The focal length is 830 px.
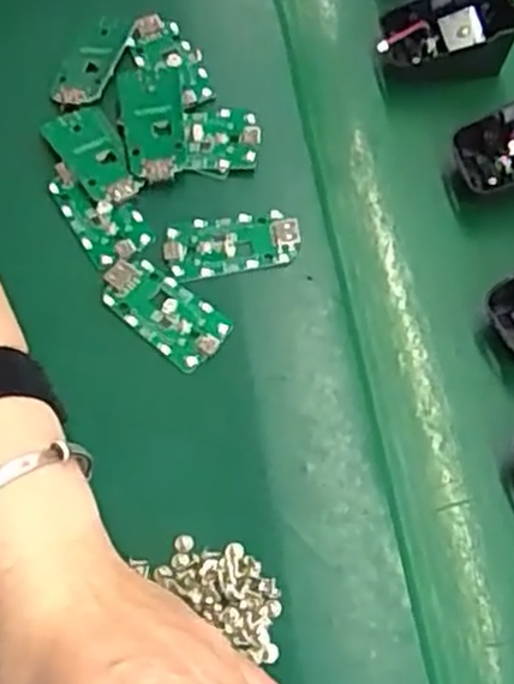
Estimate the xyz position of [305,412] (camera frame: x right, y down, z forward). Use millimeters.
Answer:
(22, 31, 366)

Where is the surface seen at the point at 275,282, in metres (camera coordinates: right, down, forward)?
(0.009, -0.028, 0.398)

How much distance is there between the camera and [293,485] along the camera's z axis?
1.154 ft

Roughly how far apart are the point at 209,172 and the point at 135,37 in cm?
9.7

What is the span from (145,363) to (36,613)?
147mm

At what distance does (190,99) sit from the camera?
0.44 meters

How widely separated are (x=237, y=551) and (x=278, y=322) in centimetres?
11.0

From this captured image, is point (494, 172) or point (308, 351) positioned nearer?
point (308, 351)

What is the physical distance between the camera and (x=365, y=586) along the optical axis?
0.33 metres

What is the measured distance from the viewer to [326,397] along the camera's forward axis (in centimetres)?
37.0

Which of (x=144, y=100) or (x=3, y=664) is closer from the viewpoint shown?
(x=3, y=664)

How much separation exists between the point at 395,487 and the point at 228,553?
0.08 m

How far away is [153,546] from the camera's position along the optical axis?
1.121ft

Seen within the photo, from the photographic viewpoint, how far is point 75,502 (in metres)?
0.29

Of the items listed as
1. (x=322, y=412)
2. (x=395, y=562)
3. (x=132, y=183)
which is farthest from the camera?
(x=132, y=183)

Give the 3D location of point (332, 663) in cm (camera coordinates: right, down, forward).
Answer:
(3.0, 12.7, 31.8)

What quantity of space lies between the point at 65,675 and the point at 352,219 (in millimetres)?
255

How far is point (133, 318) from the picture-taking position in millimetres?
390

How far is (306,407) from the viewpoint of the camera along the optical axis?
0.37 m

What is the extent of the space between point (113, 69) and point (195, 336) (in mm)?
167

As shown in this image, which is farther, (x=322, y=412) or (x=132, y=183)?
(x=132, y=183)

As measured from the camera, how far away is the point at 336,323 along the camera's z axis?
0.39 meters

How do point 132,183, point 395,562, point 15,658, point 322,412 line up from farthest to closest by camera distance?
point 132,183 > point 322,412 > point 395,562 > point 15,658
